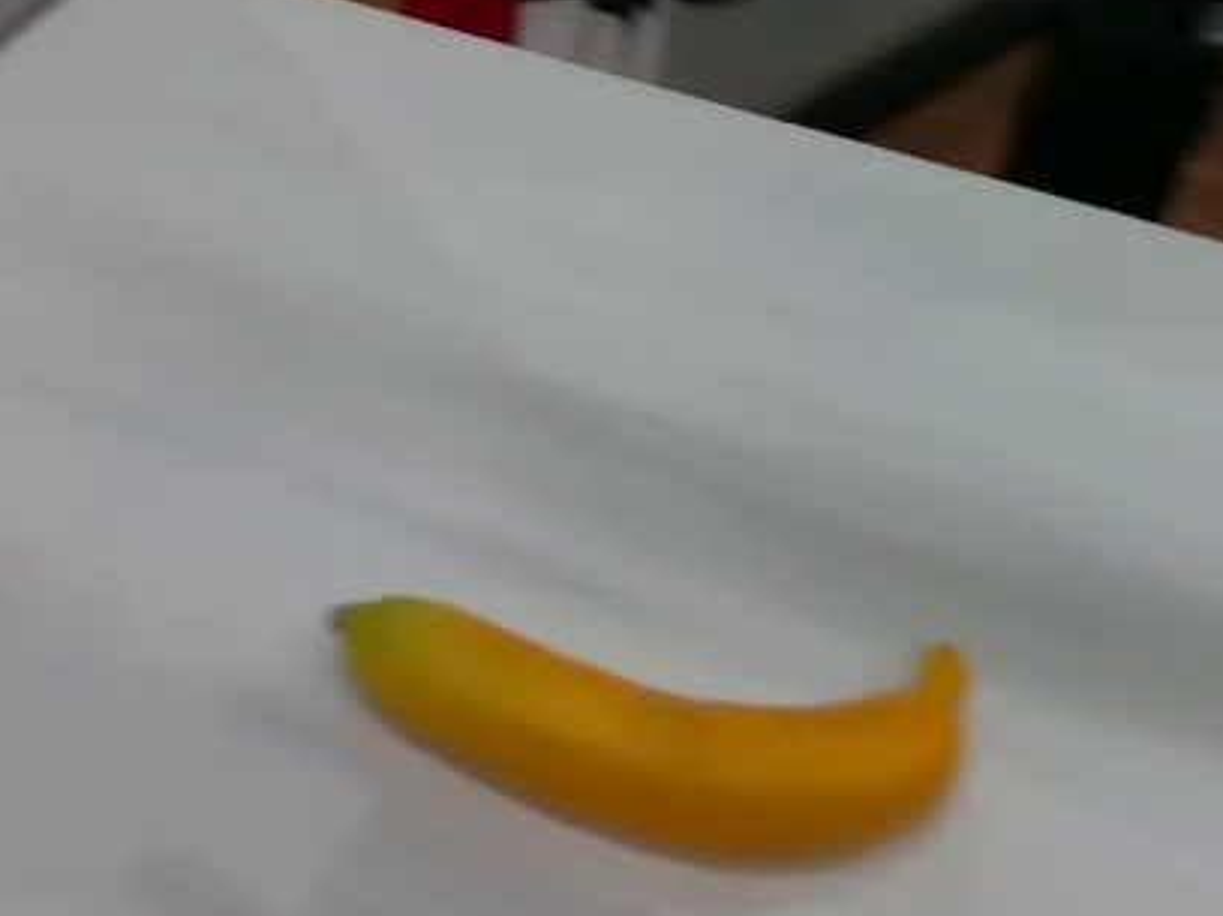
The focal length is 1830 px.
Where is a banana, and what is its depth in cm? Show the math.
Pixel: (698, 779)
Opposite edges: (377, 711), (957, 764)
Size in pixels = √((957 − 377)² + (764 − 711)²) = 582 px
Physical size ≈ 16.3 cm
Distance from the camera = focal length × physical size ÷ size in pixels = 1830 × 16.3 ÷ 582 = 51.3 cm
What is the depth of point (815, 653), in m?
0.56
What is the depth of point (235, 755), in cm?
53.2
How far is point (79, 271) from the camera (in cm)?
70.0
